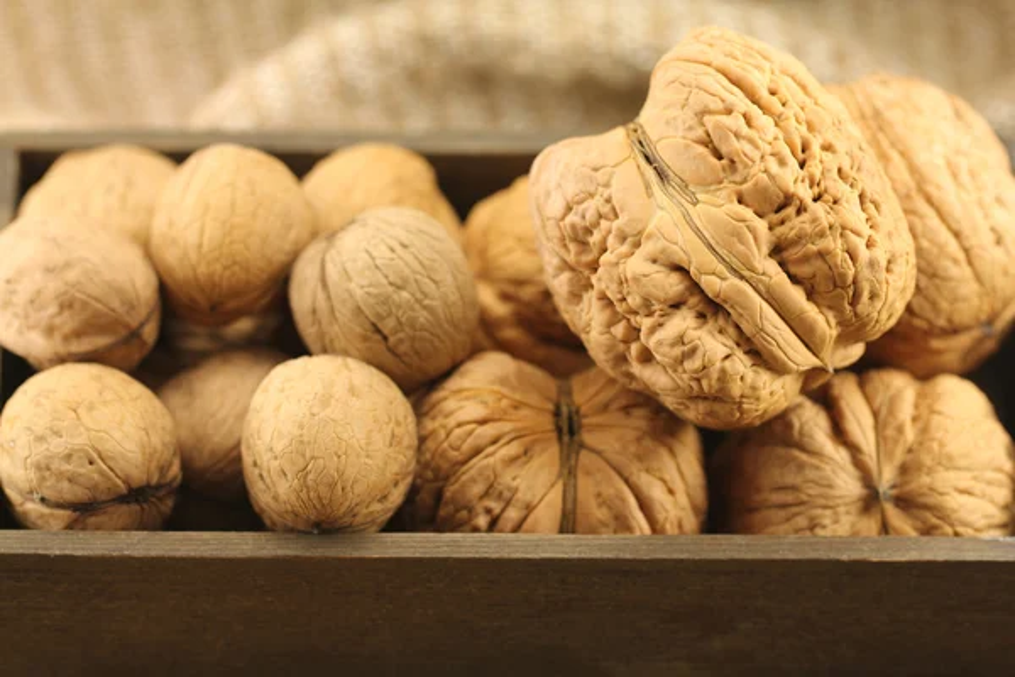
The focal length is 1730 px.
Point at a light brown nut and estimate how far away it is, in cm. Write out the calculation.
Position in the image: (723, 236)
Opposite edges: (679, 46), (767, 418)
Apparent size = √((767 − 679)² + (418 − 46)²) = 382 px
True size ≈ 6.3 cm
Depth = focal length × true size / apparent size = 1730 × 6.3 / 382 = 28.5 cm
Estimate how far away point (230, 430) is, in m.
0.314
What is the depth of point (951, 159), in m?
0.321
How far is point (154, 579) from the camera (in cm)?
28.5
